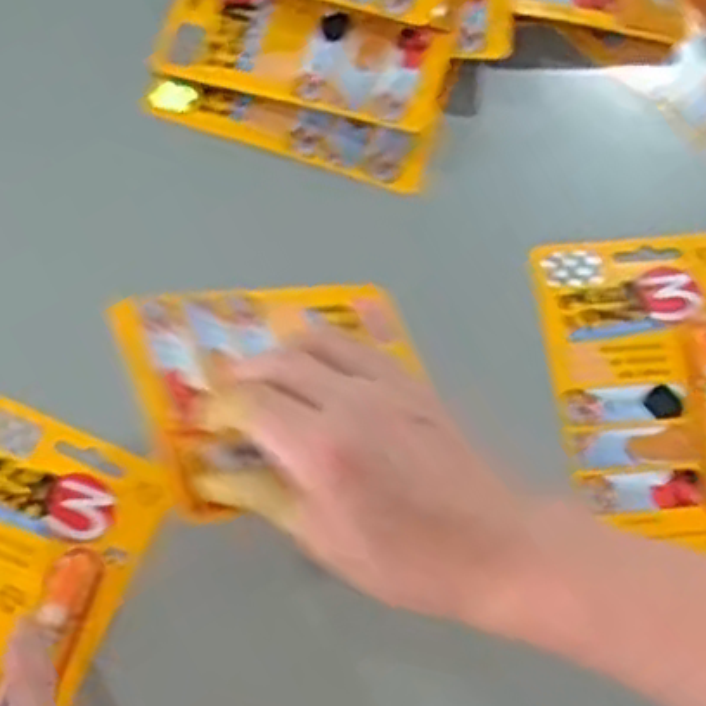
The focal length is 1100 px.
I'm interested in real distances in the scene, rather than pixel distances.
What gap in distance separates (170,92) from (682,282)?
0.30 m

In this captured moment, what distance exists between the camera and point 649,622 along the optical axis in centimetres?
38.4

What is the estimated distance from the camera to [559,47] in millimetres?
651

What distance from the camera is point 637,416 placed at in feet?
1.89

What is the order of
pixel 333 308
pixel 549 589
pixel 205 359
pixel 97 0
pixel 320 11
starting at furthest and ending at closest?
pixel 97 0
pixel 320 11
pixel 333 308
pixel 205 359
pixel 549 589

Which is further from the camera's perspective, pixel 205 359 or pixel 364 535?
pixel 205 359

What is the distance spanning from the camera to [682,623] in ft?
1.24

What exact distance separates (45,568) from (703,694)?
0.31 meters

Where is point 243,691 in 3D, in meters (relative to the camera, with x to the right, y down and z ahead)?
(-0.052, 0.161, 0.521)

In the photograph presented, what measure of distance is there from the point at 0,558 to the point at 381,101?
0.31m

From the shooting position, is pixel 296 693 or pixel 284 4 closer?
pixel 296 693

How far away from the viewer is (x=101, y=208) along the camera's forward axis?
77.9 cm

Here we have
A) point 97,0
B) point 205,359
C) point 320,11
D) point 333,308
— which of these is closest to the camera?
point 205,359

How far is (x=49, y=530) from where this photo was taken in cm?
53.0

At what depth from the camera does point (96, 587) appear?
0.53 m

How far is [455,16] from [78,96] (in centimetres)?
26.7

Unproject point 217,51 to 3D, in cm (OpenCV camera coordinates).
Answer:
(-7.8, -17.3, 63.1)

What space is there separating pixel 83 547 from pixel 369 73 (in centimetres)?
30.2

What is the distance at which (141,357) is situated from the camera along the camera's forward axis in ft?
1.59

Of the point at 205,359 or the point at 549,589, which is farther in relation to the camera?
the point at 205,359

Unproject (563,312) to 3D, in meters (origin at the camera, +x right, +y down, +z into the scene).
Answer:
(0.113, -0.022, 0.601)

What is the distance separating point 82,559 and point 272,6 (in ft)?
1.09

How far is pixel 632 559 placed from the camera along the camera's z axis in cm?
40.0
